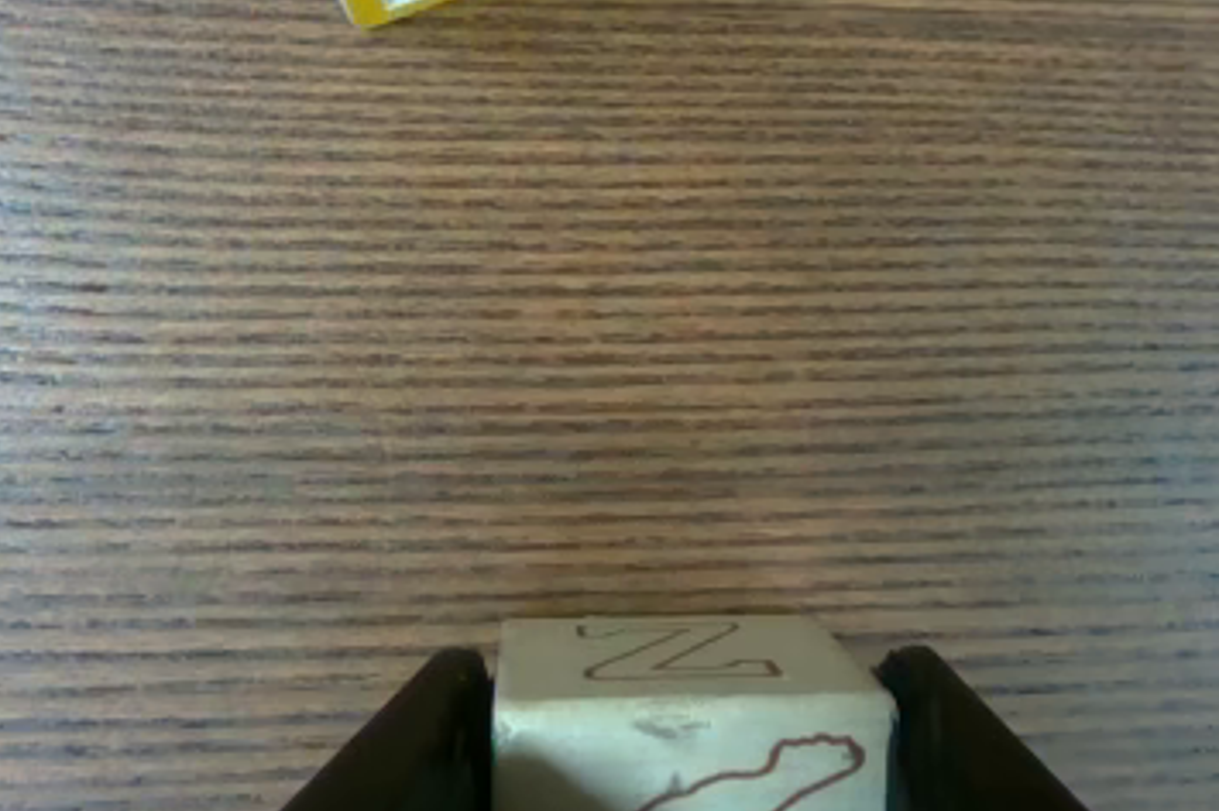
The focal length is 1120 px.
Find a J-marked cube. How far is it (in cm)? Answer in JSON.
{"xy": [685, 726], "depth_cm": 8.3}
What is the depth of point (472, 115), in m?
0.111
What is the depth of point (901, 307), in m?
0.117
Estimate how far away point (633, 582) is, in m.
0.111
